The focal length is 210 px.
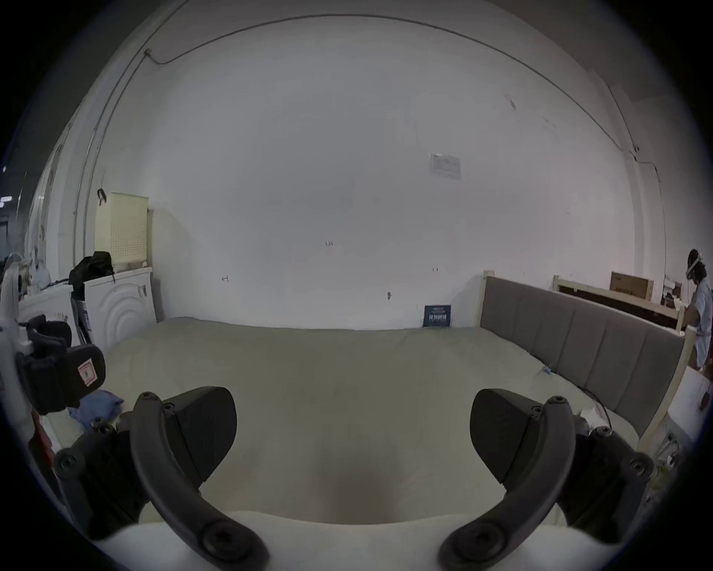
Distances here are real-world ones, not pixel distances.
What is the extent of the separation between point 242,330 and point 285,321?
0.824ft

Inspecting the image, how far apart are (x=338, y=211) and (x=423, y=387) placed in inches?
36.12

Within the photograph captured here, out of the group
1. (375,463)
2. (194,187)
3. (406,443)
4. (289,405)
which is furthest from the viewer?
(194,187)

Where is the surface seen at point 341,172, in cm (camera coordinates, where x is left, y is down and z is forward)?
(8.1, -61.8, 104.2)

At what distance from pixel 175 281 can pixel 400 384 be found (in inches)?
58.24

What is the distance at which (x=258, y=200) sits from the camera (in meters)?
1.04

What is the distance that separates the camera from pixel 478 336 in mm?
965

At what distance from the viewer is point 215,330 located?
97.3 centimetres

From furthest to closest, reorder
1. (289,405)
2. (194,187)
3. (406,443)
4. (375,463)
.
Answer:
(194,187) → (289,405) → (406,443) → (375,463)

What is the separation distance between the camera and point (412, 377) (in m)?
0.66

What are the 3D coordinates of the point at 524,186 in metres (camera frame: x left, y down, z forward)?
(-1.212, -0.720, 1.093)

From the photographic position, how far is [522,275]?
120.3 cm

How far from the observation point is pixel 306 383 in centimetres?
61.5

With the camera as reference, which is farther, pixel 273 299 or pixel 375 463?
pixel 273 299

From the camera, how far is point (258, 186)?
1022 millimetres

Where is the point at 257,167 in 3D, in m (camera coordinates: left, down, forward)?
(0.566, -0.680, 1.001)

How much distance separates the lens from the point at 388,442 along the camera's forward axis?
0.39 meters

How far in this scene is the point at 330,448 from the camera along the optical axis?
37.3 cm

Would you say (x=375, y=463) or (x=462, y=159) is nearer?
(x=375, y=463)

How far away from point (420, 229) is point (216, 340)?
1.22 m

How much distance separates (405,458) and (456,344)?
0.67 meters

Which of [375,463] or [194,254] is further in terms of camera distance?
[194,254]

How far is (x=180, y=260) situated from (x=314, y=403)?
1.26 meters
